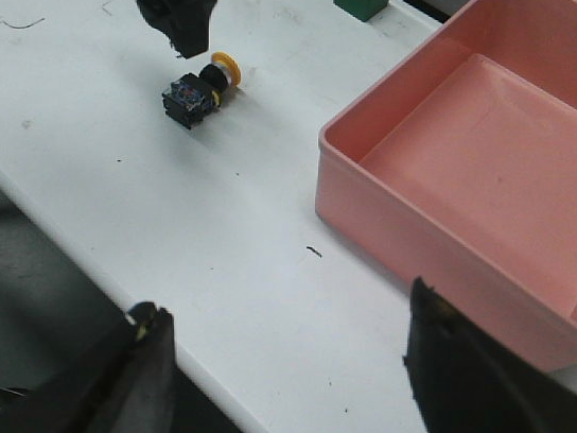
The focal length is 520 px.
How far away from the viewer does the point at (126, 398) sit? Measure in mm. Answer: 88mm.
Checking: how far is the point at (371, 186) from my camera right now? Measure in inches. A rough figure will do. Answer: 14in.
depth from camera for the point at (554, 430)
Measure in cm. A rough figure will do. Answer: 7cm.
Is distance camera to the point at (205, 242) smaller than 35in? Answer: Yes.
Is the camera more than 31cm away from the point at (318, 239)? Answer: Yes.
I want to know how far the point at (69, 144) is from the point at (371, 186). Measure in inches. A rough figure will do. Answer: 11in.
